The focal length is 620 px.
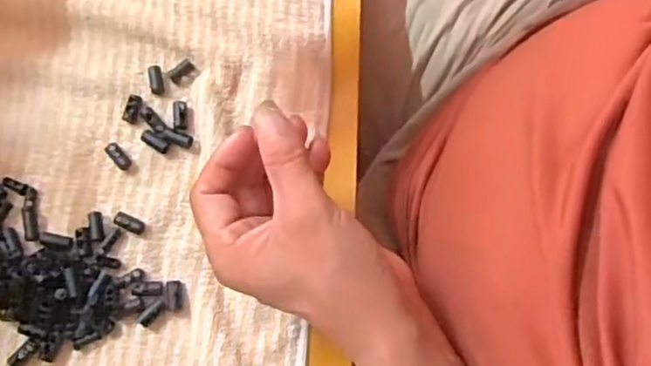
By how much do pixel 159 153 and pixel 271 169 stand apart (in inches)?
5.17

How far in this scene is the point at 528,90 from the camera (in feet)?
1.089

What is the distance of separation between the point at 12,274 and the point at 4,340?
0.042m

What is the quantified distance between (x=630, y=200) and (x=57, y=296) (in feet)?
1.031

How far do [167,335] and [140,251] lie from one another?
0.181 feet

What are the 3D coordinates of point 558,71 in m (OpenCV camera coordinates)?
(0.122, -0.059, 0.327)

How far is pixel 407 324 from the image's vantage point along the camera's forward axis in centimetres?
29.7

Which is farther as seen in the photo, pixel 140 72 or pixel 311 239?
pixel 140 72

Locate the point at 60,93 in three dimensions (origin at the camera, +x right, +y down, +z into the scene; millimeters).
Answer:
(-179, -60, 422)

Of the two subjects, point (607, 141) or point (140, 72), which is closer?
point (607, 141)

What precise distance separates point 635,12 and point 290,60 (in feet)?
0.695

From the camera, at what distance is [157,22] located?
430 millimetres

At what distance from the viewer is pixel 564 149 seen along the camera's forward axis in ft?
0.989

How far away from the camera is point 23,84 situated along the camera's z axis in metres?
0.423

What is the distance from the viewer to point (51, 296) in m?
0.371

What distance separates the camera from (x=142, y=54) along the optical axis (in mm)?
431

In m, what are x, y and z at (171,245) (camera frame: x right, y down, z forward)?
(-0.097, 0.039, 0.393)

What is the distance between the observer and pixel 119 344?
376 millimetres

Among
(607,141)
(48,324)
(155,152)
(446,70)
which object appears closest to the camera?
(607,141)

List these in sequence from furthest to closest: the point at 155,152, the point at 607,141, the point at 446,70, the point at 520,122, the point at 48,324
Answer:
the point at 446,70 > the point at 155,152 > the point at 48,324 > the point at 520,122 > the point at 607,141

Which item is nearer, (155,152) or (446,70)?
(155,152)

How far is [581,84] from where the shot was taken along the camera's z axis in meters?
0.311

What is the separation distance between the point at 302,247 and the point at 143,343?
0.482ft
